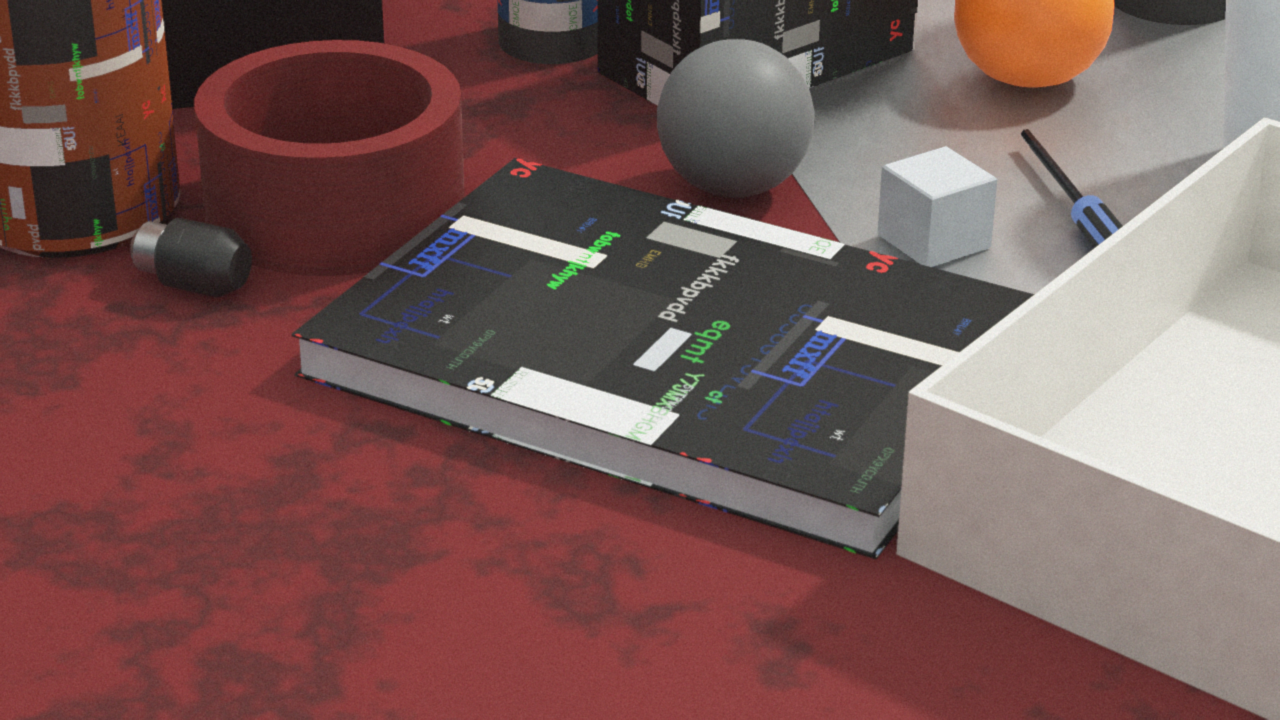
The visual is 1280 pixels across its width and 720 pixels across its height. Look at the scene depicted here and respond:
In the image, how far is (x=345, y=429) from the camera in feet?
2.706

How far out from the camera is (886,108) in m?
1.026

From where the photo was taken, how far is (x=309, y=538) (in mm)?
774

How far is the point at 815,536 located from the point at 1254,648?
14.2cm

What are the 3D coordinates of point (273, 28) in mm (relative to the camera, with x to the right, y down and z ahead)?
(-147, -133, 1013)

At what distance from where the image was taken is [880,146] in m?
0.997

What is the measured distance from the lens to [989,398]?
775mm

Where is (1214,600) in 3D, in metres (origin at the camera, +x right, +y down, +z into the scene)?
(0.159, 0.066, 0.698)

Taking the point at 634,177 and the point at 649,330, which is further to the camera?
the point at 634,177

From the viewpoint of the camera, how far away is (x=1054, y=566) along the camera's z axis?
73.0cm

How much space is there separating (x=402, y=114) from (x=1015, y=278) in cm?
24.0

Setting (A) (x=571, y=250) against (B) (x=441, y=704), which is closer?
(B) (x=441, y=704)

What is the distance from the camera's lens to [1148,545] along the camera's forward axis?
70.4 centimetres

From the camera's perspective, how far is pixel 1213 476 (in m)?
0.799

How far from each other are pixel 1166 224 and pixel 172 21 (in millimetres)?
405

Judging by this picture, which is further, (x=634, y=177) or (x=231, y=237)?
(x=634, y=177)

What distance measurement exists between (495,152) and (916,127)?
16.9 centimetres
